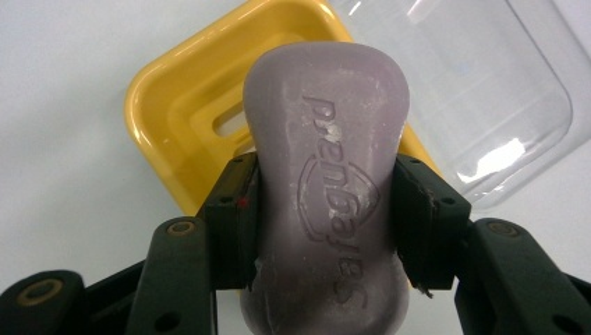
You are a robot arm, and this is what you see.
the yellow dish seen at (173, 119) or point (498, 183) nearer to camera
the yellow dish seen at (173, 119)
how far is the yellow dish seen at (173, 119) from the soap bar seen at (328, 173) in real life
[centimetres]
roughly 8.7 cm
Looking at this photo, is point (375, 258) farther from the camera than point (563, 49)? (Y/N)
N
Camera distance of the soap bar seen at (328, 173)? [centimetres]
roughly 7.1 cm
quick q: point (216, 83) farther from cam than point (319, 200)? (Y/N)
Y
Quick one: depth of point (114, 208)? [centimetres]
roughly 14.7 cm
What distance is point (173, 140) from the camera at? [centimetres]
roughly 12.6 cm
